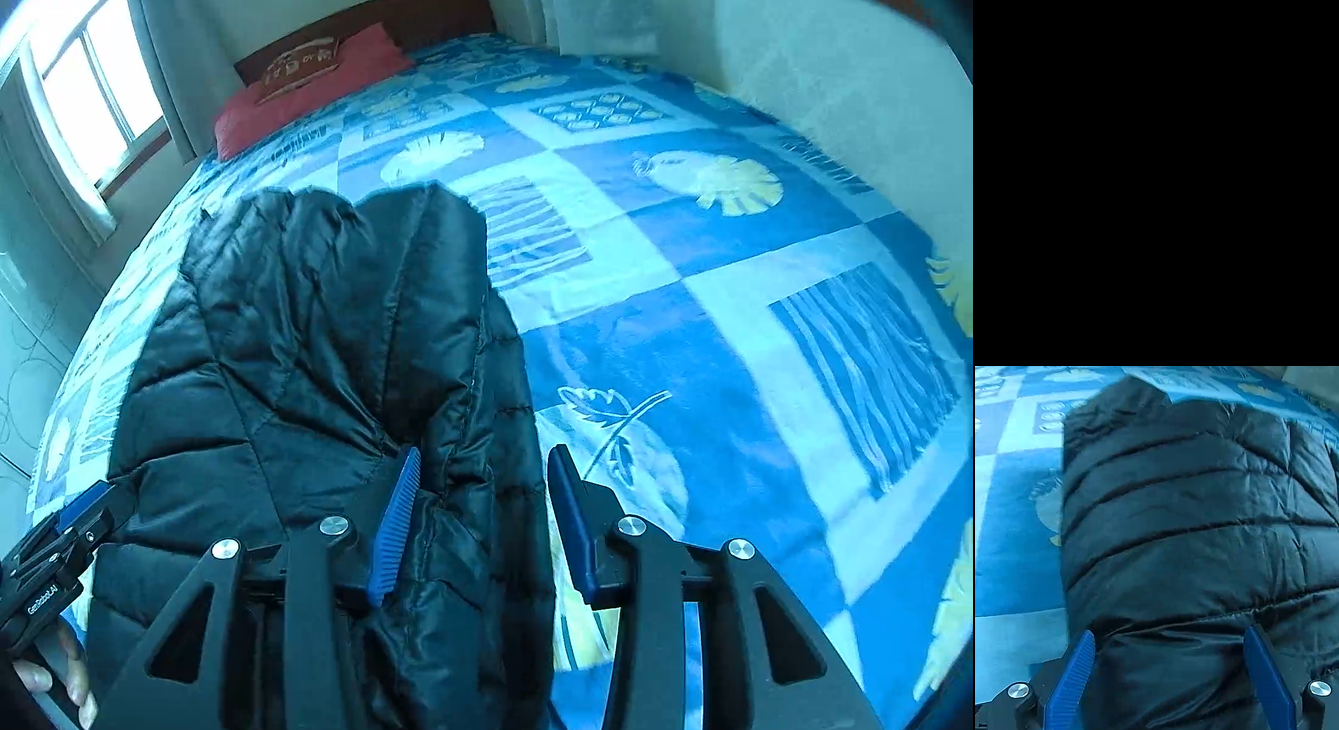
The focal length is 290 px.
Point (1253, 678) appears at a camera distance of 93 mm.
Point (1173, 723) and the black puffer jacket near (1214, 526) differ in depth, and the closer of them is point (1173, 723).
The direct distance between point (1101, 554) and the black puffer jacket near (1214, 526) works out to 60 mm.
